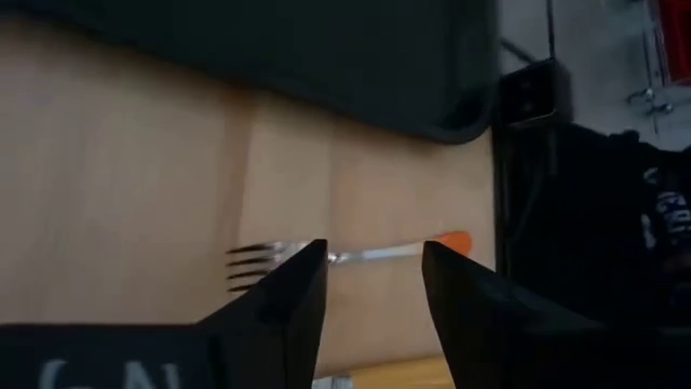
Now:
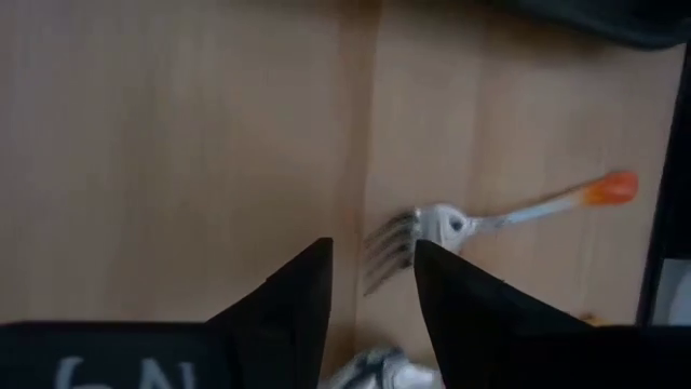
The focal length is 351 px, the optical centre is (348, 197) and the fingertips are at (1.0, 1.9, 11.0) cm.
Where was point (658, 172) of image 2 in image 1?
[489, 236]
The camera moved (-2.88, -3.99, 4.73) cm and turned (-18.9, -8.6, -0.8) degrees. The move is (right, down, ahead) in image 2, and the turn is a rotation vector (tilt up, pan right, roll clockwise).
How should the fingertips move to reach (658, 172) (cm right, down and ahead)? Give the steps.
In image 1: (489, 236)
Lens distortion: small
Corrected for the turn = (489, 236) rotated by (18.9, 8.6, 0.8) degrees = (558, 120)
Shift in x = 558 − 658 = -100 px
Pixels from centre = 558 − 348 = 210 px
Depth = (focal length × move right − pixels from centre × move ahead) / shift = (351 × (-2.88) − 210 × 4.73) / (-100) = (-1010.88 − 993.3) / (-100) = -2004.18 / (-100) = 20.0 cm
Right of the camera ≈ 17.9 cm
Down from the camera ≈ -1.5 cm
From the fingertips = (right, down, depth) − fingertips = (17.9, -1.5, 20.0) − (1.0, 1.9, 11.0) = (16.9, -3.4, 9.0) cm
If I closed now, would that point be between the fingertips? no
